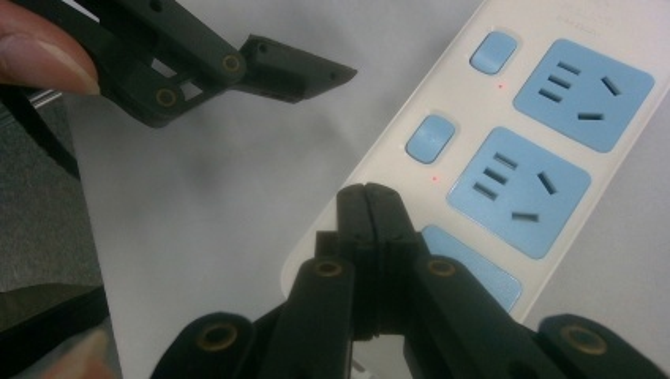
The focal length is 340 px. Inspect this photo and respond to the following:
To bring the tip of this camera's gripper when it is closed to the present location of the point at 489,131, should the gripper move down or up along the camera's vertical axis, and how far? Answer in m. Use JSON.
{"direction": "up", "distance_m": 0.026}

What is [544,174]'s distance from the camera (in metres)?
0.110

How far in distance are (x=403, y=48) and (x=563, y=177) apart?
0.312ft

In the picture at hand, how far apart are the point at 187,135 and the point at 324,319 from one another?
0.142 meters

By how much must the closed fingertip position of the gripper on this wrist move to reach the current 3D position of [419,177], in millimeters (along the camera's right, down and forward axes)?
(20, -10, 4)

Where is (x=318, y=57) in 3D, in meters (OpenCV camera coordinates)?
(-0.006, -0.047, 0.123)

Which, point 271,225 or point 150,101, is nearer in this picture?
point 150,101

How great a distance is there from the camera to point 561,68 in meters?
0.120

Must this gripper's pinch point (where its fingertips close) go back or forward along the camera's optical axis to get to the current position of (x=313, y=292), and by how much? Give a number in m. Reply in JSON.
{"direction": "back", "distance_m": 0.049}

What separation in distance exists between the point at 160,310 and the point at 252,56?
0.372 feet

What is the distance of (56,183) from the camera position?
2.938 feet

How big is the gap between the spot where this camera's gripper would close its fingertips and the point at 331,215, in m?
0.018

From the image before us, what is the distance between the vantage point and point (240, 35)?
0.602ft

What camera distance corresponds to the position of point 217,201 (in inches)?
6.20

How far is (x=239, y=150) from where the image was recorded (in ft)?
0.535

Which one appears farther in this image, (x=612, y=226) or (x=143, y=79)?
(x=612, y=226)

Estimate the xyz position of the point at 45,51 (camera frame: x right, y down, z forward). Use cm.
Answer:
(-6.5, -3.1, 7.7)

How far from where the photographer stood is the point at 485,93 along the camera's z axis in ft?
0.399

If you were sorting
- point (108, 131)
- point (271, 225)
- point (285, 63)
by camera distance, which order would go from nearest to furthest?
point (285, 63) < point (271, 225) < point (108, 131)

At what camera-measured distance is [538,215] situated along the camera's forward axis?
0.351ft

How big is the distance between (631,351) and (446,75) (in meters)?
0.101

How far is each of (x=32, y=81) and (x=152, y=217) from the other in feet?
0.292

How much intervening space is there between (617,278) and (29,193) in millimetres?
1194

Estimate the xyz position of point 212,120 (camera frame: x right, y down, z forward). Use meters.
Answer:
(-0.060, -0.034, 0.170)

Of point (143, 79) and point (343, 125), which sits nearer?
point (143, 79)

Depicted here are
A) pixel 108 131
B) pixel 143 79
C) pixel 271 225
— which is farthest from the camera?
pixel 108 131

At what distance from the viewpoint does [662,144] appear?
13.5 cm
